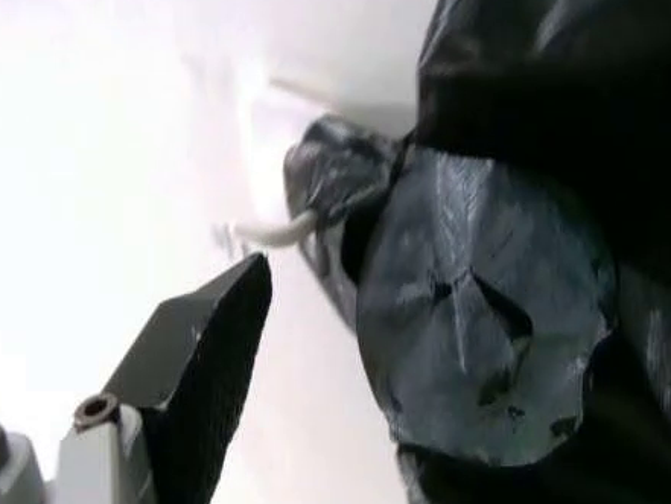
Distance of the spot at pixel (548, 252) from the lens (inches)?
Depth: 4.8 inches.
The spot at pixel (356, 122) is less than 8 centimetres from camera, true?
No.
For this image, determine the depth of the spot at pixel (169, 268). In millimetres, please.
That's 349 millimetres.
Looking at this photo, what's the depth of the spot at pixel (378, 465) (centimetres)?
Approximately 27.8 centimetres.
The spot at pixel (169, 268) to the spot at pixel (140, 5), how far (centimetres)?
approx 13.6 centimetres
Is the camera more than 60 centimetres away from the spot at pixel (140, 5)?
No.
